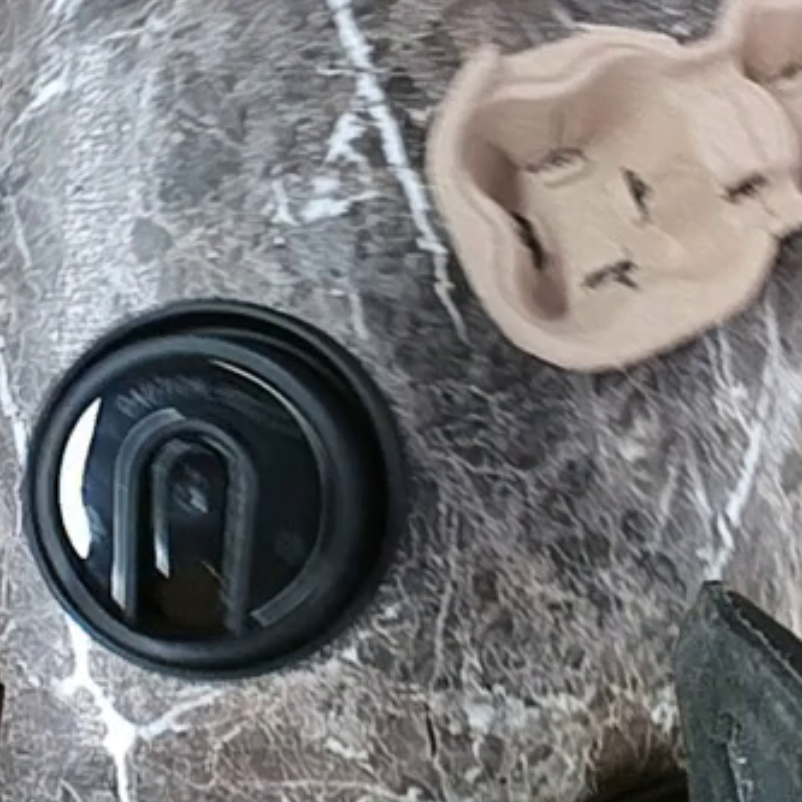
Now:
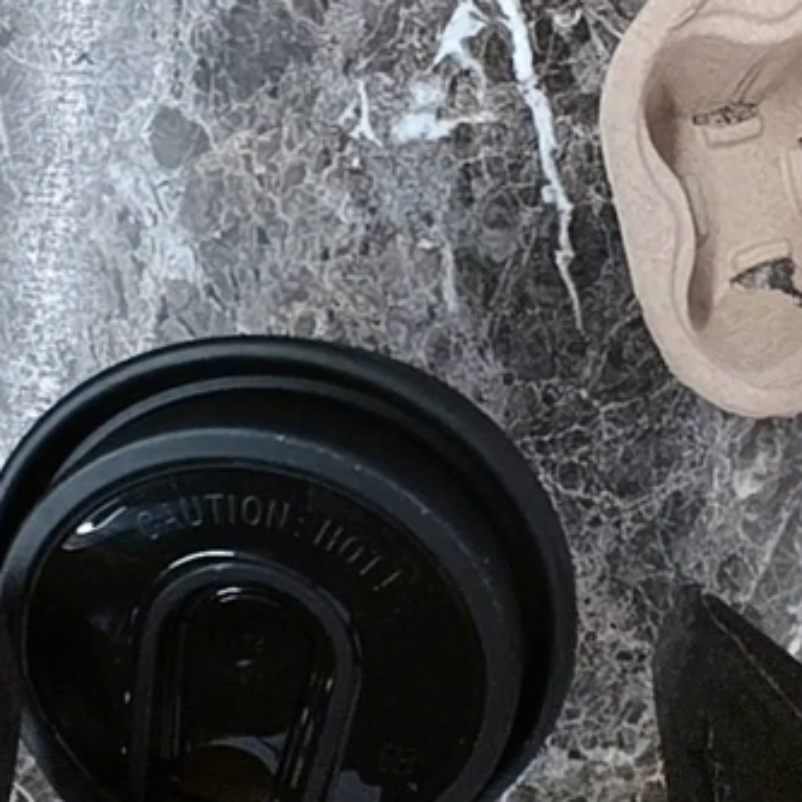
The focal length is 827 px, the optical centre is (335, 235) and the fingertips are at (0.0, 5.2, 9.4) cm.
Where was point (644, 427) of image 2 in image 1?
[529, 409]
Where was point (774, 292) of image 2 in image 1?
[614, 286]
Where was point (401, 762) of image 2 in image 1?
[288, 545]
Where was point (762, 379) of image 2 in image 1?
[590, 340]
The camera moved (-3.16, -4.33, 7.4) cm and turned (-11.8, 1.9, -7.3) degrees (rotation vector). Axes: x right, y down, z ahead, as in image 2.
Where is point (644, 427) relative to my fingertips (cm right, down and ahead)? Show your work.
Match in image 1: (529, 409)
Lens distortion: large, but it mostly cancels out here
Without the rotation = (529, 409) rotated by (11.8, -1.9, 7.3) degrees = (484, 257)
Parallax in y = 257 - 427 = -170 px
Pixels from centre = 257 - 235 = 22 px
Depth = (focal length · move down - pixels from centre · move ahead) / parallax = (827 · (-4.33) - 22 · 7.4) / (-170) = (-3580.91 - 162.8) / (-170) = -3743.71 / (-170) = 22.0 cm
Right of the camera ≈ 8.8 cm
Down from the camera ≈ 5.5 cm
From the fingertips = (right, down, depth) - fingertips = (8.8, 5.5, 22.0) - (0.0, 5.2, 9.4) = (8.8, 0.3, 12.6) cm
Would the fingertips close on that exact spot? no
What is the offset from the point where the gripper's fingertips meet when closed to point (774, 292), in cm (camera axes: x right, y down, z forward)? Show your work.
Match in image 1: (614, 286)
Lens distortion: too large to triangulate
Estimated depth ≈ 20.3 cm
Right of the camera ≈ 11.9 cm
Down from the camera ≈ 1.6 cm
From the fingertips = (right, down, depth) - fingertips = (11.9, 1.6, 20.3) - (0.0, 5.2, 9.4) = (11.9, -3.6, 10.9) cm
Would the fingertips close on that exact spot? no
